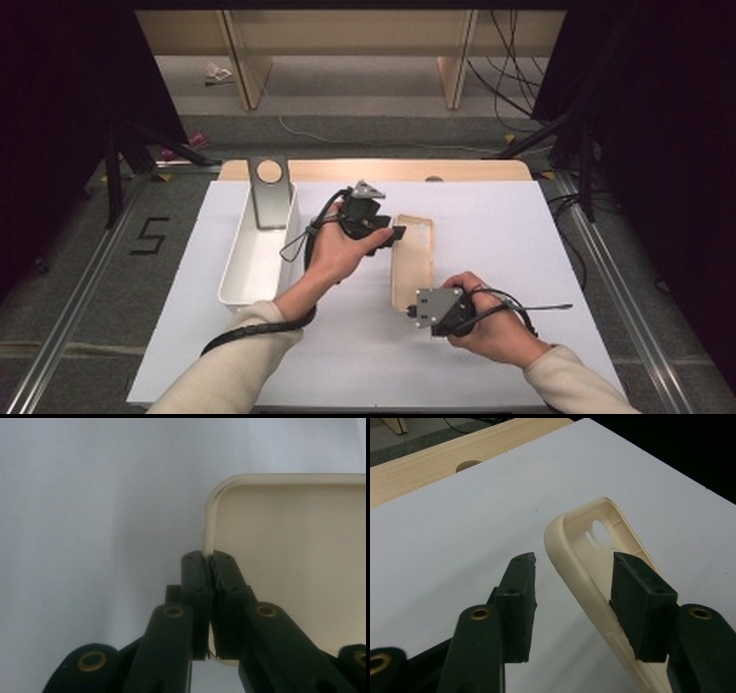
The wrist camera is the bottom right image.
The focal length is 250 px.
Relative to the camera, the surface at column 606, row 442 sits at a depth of 42.2 cm.
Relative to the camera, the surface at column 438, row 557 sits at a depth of 25.3 cm.
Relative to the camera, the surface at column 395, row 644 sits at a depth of 20.0 cm.
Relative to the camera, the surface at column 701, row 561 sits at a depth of 30.3 cm.
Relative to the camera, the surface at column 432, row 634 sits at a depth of 20.9 cm.
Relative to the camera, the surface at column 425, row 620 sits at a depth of 21.5 cm.
